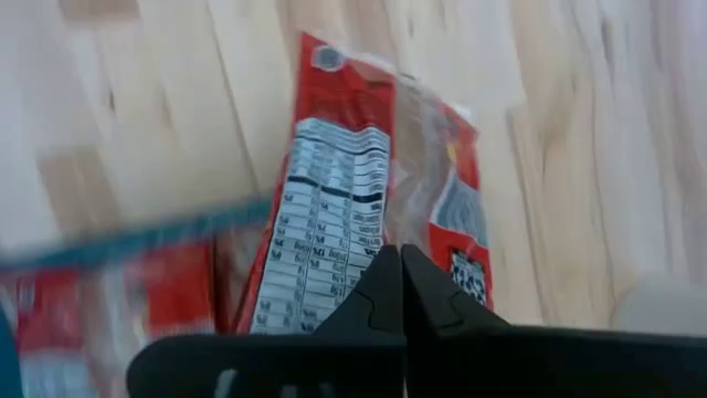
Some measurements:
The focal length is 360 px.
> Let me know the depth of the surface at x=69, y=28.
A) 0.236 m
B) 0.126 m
A
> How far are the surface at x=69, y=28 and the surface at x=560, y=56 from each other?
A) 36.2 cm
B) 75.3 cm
A
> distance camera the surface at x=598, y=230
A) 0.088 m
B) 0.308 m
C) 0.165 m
B
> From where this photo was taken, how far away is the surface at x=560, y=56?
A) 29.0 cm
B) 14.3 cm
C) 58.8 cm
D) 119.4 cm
A
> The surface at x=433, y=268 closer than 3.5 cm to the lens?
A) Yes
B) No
B
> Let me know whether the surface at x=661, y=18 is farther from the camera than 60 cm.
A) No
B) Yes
A
